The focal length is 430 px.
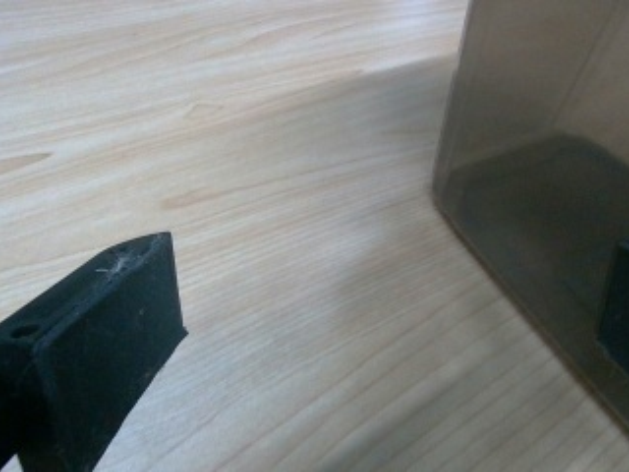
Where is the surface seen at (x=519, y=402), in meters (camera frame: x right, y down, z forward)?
(0.071, 0.058, 0.142)

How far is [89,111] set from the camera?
22.4 cm

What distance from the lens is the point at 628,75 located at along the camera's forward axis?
0.318ft

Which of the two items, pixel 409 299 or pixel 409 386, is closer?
pixel 409 386

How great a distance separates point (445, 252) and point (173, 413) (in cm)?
12.0

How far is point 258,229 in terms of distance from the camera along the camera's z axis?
0.183 m

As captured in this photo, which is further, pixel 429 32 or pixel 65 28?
pixel 429 32

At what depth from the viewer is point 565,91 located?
0.373ft

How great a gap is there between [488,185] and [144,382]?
0.130 meters

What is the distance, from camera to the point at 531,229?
14.4cm

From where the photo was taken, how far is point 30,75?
0.787 ft

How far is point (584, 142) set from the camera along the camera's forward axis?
113 millimetres

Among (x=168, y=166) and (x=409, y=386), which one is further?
(x=168, y=166)

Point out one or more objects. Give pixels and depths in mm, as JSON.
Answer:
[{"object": "smoky translucent wall", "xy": [598, 148], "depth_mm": 110}]

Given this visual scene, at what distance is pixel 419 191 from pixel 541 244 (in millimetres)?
70

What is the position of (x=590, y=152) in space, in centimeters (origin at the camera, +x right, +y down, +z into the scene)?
(7.7, -2.3, 11.3)

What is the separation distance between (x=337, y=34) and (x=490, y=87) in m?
0.185

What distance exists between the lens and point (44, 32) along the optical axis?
26.8 cm
